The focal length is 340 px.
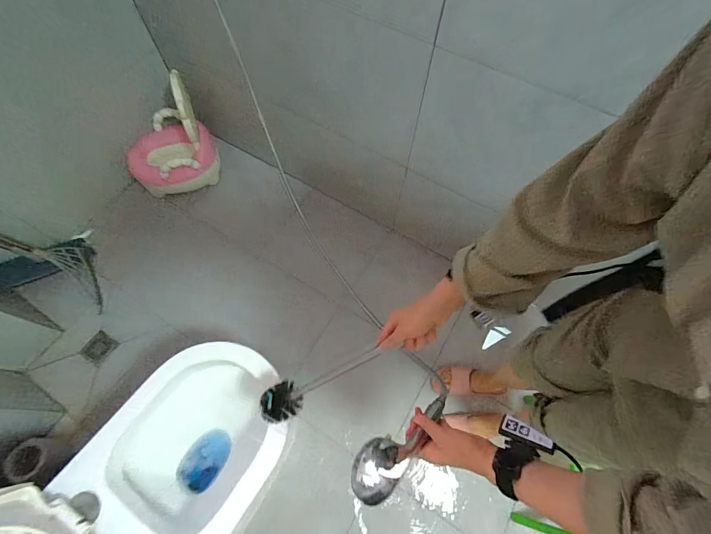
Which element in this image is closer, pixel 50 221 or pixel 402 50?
pixel 402 50

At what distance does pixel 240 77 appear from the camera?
1175 mm

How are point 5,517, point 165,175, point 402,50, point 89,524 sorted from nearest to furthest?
point 5,517, point 89,524, point 402,50, point 165,175

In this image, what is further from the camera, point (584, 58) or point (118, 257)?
point (118, 257)

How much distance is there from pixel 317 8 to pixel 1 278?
1276 mm

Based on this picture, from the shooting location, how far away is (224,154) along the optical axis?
155.4 cm

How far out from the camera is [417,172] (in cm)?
111.7

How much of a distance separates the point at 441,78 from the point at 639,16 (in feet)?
1.31

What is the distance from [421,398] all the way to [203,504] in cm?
71.2

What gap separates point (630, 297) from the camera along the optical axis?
52.9 centimetres

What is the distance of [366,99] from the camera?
3.577ft

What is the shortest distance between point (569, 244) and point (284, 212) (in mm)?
1499

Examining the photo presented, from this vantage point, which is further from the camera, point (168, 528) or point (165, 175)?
point (165, 175)

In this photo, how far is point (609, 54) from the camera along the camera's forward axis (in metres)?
0.57

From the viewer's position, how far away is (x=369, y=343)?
1.13 m

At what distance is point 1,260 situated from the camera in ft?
3.68

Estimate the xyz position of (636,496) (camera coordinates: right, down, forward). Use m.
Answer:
(0.281, 0.229, 0.345)

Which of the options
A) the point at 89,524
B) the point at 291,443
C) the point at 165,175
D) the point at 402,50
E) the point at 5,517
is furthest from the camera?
the point at 165,175

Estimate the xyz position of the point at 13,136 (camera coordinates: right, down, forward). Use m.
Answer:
(-1.175, -0.449, 1.186)

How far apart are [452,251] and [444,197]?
0.23 metres

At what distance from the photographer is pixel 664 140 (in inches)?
10.81

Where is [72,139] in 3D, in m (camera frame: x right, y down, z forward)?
(-1.063, -0.479, 1.298)

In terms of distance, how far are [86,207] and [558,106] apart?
1.75m
